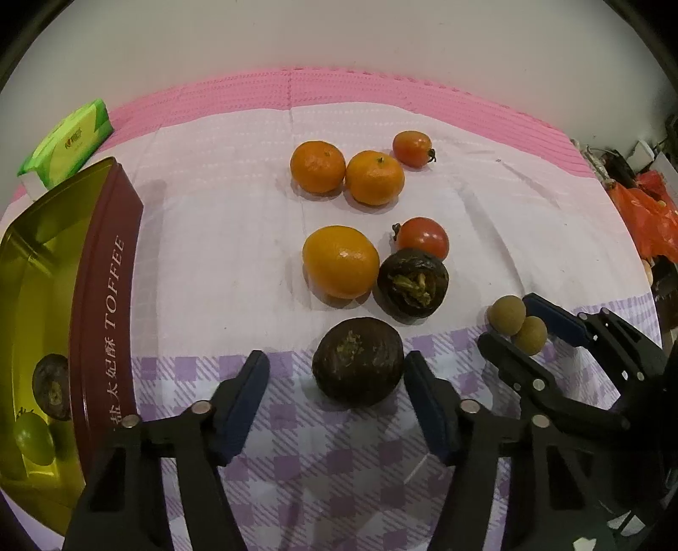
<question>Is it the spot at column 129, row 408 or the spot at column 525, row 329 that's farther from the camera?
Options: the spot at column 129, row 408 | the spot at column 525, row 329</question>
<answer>the spot at column 525, row 329</answer>
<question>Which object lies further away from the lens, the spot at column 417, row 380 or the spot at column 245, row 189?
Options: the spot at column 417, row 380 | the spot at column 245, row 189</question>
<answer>the spot at column 245, row 189</answer>
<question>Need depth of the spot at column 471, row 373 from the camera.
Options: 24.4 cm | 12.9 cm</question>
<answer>12.9 cm</answer>
